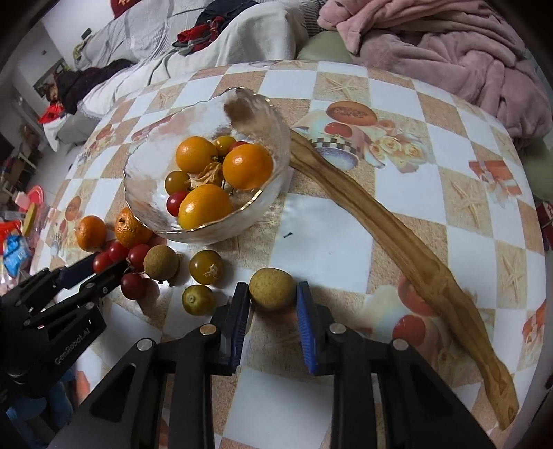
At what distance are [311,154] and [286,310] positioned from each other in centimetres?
11.8

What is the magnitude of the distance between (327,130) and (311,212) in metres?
0.090

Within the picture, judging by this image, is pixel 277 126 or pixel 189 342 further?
pixel 277 126

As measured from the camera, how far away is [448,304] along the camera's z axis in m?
0.099

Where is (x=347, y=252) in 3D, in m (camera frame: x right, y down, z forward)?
(0.051, 0.011, 0.134)

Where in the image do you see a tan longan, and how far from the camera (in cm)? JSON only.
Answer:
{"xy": [272, 288], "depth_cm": 10.6}

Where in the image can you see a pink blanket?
(432, 45)

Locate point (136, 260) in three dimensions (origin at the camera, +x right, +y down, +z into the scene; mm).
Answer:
(-102, 19, 137)

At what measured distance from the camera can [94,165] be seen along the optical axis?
0.238 metres

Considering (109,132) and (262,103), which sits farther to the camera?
(109,132)

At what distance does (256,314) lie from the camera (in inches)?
5.06

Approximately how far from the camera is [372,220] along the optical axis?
0.429 ft

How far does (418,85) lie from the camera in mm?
178

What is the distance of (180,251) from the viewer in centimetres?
15.4

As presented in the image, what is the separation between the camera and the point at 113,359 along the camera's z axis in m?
0.127

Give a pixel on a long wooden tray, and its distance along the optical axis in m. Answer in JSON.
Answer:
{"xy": [397, 234], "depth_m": 0.123}

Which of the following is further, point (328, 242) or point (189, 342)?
point (328, 242)

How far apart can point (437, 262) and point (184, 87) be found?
37.8 cm

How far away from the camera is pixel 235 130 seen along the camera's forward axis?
18.1 cm

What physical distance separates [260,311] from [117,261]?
120 mm
